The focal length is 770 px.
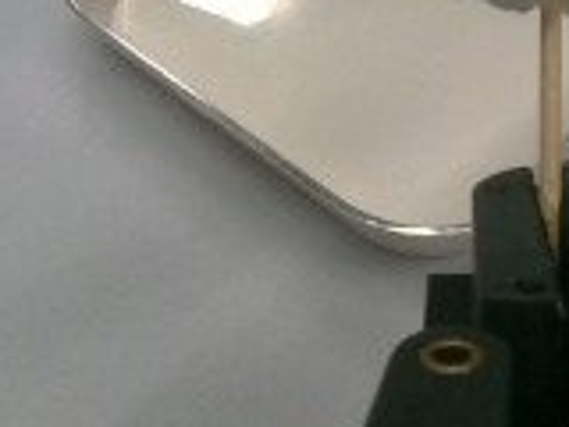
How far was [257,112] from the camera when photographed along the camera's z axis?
0.207m

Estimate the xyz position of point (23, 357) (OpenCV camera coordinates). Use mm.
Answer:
(-51, 29, 172)

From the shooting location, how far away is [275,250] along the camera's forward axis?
18.2 cm

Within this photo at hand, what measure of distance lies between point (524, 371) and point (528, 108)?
0.139 meters

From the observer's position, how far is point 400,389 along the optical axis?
0.066m

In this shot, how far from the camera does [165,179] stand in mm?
198

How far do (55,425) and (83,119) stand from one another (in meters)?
0.084

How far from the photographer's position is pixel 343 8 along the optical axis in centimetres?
23.1

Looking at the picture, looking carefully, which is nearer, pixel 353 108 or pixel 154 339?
pixel 154 339

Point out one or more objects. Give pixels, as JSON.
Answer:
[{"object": "wooden skewer", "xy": [552, 30]}]

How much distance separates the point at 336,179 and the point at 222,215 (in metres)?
0.028

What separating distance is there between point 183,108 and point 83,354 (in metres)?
0.072

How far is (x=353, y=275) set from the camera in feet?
0.576

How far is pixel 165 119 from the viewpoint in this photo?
211 mm

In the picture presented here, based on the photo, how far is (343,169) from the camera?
193 mm

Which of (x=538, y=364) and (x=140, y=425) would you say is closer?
(x=538, y=364)

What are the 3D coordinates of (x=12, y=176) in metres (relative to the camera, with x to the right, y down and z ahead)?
(-0.063, -0.009, 0.203)

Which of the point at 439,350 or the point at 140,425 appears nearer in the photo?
the point at 439,350
